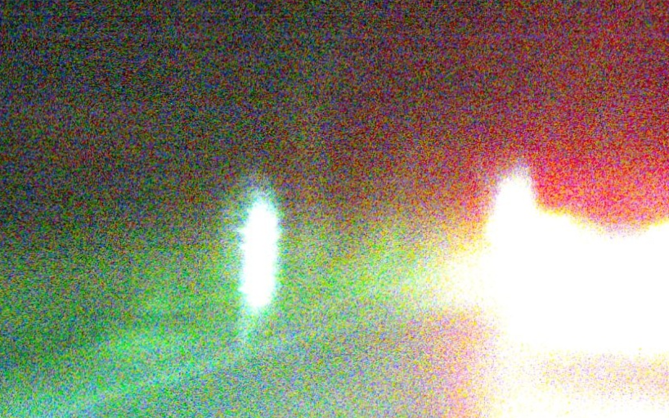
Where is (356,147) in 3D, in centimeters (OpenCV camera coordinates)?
(33, -92, 4211)

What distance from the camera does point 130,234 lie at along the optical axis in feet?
110

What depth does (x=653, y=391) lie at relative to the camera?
19273 millimetres

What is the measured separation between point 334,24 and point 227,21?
4490 mm

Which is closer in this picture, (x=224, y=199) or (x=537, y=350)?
(x=537, y=350)

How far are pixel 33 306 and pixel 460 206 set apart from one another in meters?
14.3

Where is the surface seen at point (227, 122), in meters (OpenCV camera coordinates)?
(-1.39, -1.11, 36.40)

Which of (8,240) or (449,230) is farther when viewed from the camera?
(449,230)

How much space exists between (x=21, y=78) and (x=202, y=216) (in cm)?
286

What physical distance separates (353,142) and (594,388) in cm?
2319

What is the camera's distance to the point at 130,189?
34.5m

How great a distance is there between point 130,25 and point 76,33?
0.69 metres

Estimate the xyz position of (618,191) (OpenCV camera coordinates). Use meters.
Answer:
(2.02, -0.12, 19.84)

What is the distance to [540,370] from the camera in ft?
63.8

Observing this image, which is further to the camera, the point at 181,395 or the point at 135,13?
the point at 135,13

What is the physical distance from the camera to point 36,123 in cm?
3241

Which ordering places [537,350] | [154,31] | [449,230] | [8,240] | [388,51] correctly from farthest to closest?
[449,230]
[388,51]
[154,31]
[8,240]
[537,350]

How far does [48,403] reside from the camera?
18585 mm

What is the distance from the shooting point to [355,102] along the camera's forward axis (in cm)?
4211

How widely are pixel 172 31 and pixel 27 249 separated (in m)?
5.23

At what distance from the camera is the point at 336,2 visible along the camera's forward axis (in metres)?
39.5

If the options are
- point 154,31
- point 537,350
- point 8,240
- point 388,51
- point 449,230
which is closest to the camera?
point 537,350

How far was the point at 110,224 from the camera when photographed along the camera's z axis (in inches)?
1299
